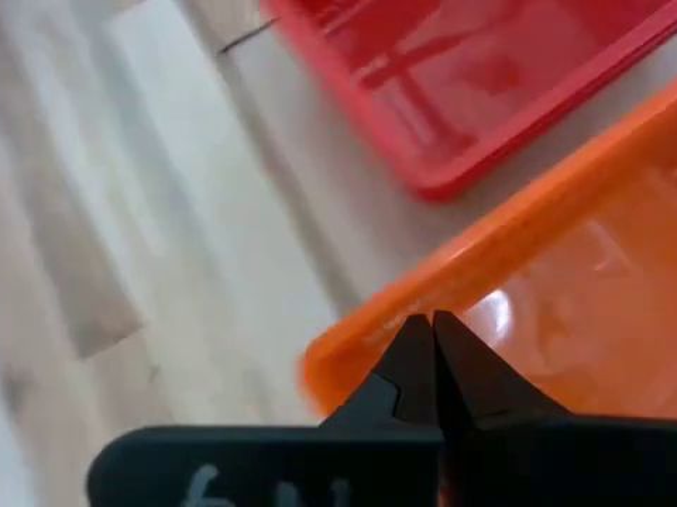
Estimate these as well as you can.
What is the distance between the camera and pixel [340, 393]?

about 0.119 m

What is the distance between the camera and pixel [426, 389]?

about 0.067 m

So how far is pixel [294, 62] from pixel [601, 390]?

about 0.233 m

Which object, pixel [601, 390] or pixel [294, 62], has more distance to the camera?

pixel [294, 62]

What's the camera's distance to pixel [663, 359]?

about 0.189 m

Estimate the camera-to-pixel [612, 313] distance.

about 0.196 m

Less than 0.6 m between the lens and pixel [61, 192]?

yes

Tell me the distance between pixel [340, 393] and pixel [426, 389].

about 0.056 m

